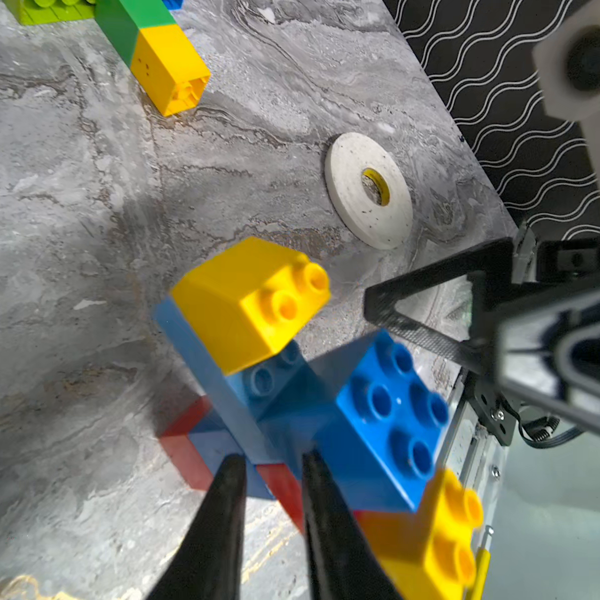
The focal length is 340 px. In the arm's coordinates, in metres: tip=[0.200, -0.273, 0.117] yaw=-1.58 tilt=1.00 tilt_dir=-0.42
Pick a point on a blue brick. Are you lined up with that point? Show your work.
Blue brick: pixel (360, 409)
Going straight down, the gripper lands at: (184, 461)
Error right in the picture ~ 0.009 m
Error up in the picture ~ 0.015 m
Picture right, in the arm's axes = (cos(yaw), sin(yaw)) = (cos(-1.58), sin(-1.58)) = (-0.009, -1.000)
Picture up, in the arm's axes = (-sin(yaw), cos(yaw)) = (1.000, -0.009)
Move = error right * picture right + error up * picture up = 0.009 * (-0.009, -1.000) + 0.015 * (1.000, -0.009) = (0.015, -0.009) m
New position = tip + move = (0.200, -0.273) + (0.015, -0.009) = (0.215, -0.282) m
Distance to move = sqrt(0.015**2 + (-0.009)**2) = 0.017 m
Lined up (within 0.02 m)? 0.017 < 0.02, so yes
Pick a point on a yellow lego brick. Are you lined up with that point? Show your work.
Yellow lego brick: pixel (250, 296)
Going straight down, the gripper lands at: (184, 461)
Error right in the picture ~ -0.018 m (measured in the arm's xy plane; from this camera angle, the point appears right of the landing spot)
Error up in the picture ~ 0.041 m
Picture right, in the arm's axes = (cos(yaw), sin(yaw)) = (cos(-1.58), sin(-1.58)) = (-0.009, -1.000)
Picture up, in the arm's axes = (-sin(yaw), cos(yaw)) = (1.000, -0.009)
Move = error right * picture right + error up * picture up = -0.018 * (-0.009, -1.000) + 0.041 * (1.000, -0.009) = (0.041, 0.018) m
New position = tip + move = (0.200, -0.273) + (0.041, 0.018) = (0.241, -0.255) m
Distance to move = sqrt(0.041**2 + 0.018**2) = 0.045 m
Lined up (within 0.02 m)? 0.045 >= 0.02, so no
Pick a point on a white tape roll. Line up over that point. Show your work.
White tape roll: pixel (380, 221)
Going straight down, the gripper lands at: (184, 461)
Error right in the picture ~ 0.177 m
Error up in the picture ~ 0.194 m
Picture right, in the arm's axes = (cos(yaw), sin(yaw)) = (cos(-1.58), sin(-1.58)) = (-0.009, -1.000)
Picture up, in the arm's axes = (-sin(yaw), cos(yaw)) = (1.000, -0.009)
Move = error right * picture right + error up * picture up = 0.177 * (-0.009, -1.000) + 0.194 * (1.000, -0.009) = (0.192, -0.179) m
New position = tip + move = (0.200, -0.273) + (0.192, -0.179) = (0.392, -0.452) m
Distance to move = sqrt(0.192**2 + (-0.179)**2) = 0.262 m
Lined up before the move (within 0.02 m)? 0.262 >= 0.02, so no
